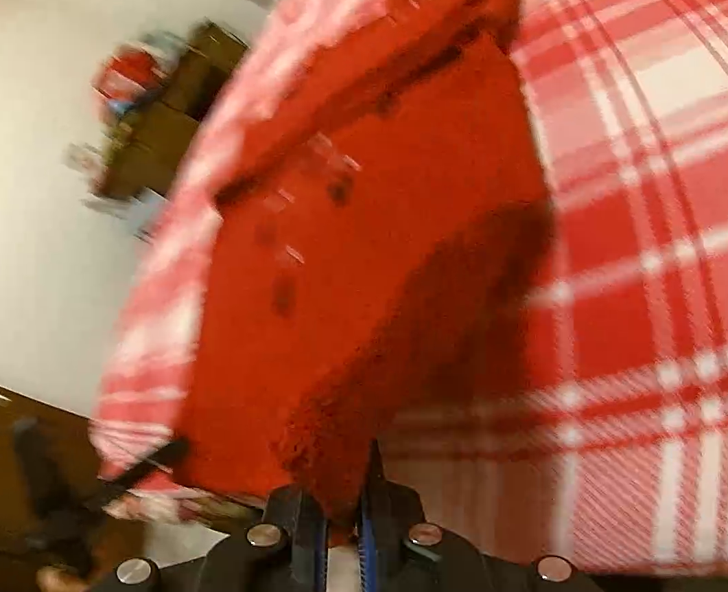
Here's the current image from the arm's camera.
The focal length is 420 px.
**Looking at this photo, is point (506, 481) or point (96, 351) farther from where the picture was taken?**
point (96, 351)

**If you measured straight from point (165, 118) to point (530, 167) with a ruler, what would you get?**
about 210.8 centimetres

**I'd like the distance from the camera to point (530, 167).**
about 17.6 centimetres

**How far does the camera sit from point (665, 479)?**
about 9.2 centimetres

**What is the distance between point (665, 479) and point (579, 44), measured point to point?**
about 21.7 centimetres

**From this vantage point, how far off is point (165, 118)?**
about 180.4 centimetres

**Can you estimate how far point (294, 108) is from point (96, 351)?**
about 197.3 centimetres

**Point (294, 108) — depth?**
about 41.8 centimetres

